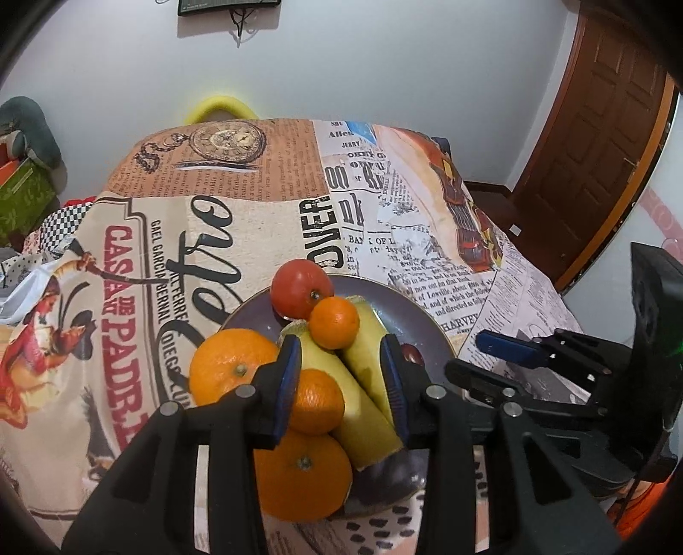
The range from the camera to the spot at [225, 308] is 9 in.
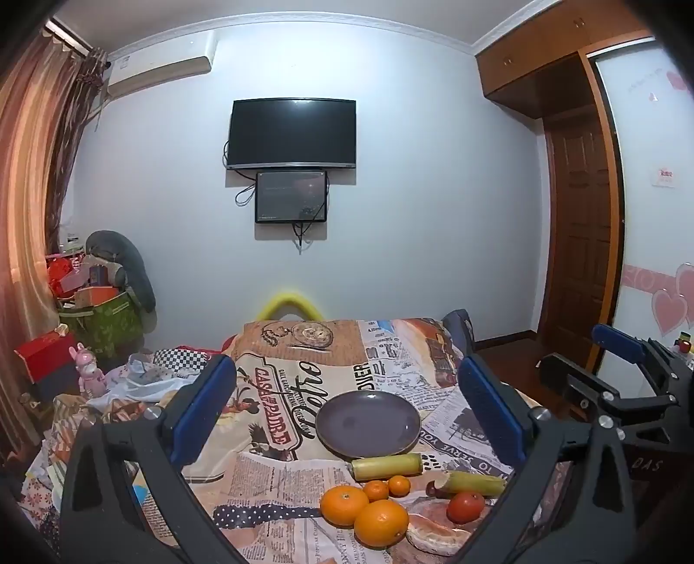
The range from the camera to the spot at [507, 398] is 3 in.
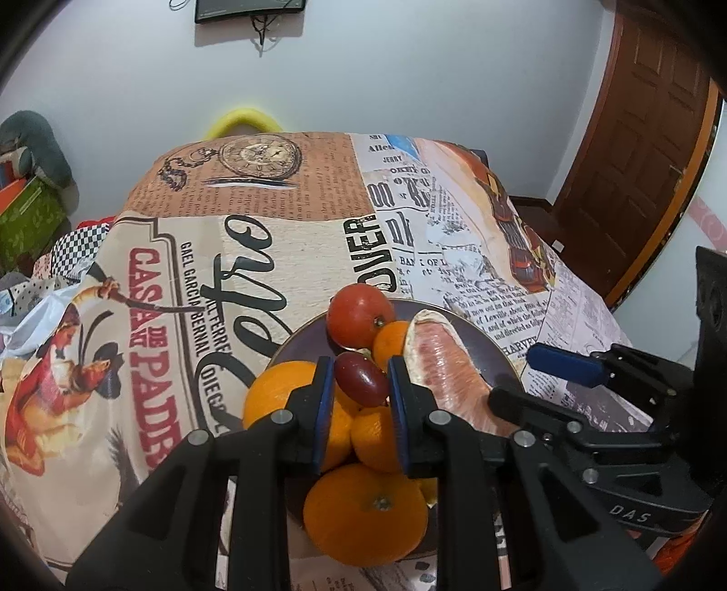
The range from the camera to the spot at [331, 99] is 37 in.
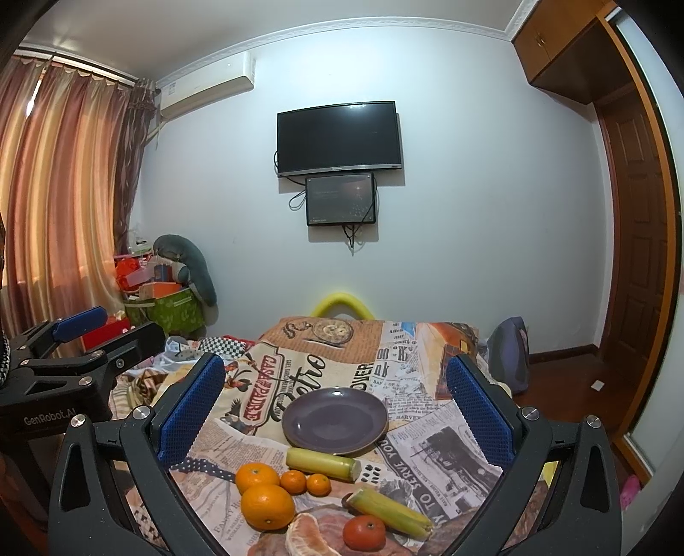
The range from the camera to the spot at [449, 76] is 47 in.
